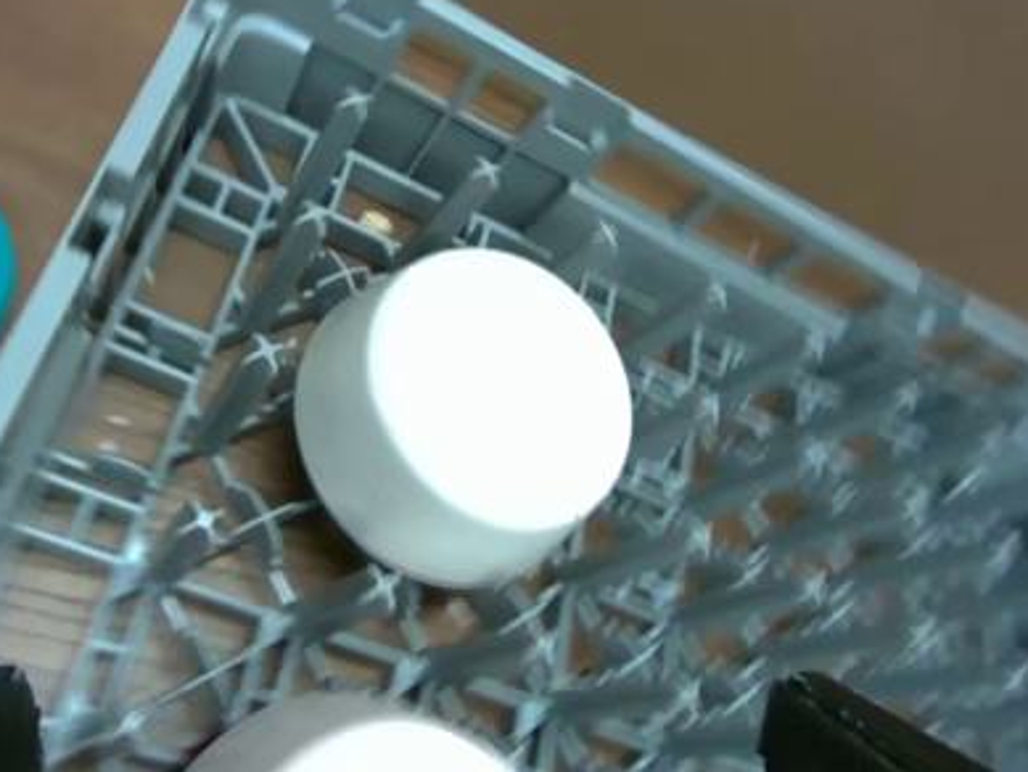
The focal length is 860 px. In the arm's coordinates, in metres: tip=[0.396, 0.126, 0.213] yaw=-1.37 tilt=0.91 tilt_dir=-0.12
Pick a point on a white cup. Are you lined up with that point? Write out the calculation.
White cup: pixel (466, 405)
Going straight down, the gripper lands at: (154, 756)
Gap right in the image ≈ 0.069 m
Gap up in the image ≈ 0.098 m
Image right, in the arm's axes = (cos(yaw), sin(yaw)) = (cos(-1.37), sin(-1.37)) = (0.199, -0.980)
Image up, in the arm's axes = (-sin(yaw), cos(yaw)) = (0.980, 0.199)
Move = gap right * image right + gap up * image up = 0.069 * (0.199, -0.980) + 0.098 * (0.980, 0.199) = (0.110, -0.048) m
Goal = tip + move = (0.396, 0.126) + (0.110, -0.048) = (0.506, 0.078) m
Length of the move = sqrt(0.110^2 + (-0.048)^2) = 0.120 m
Lined up (within 0.02 m)? 0.120 >= 0.02, so no
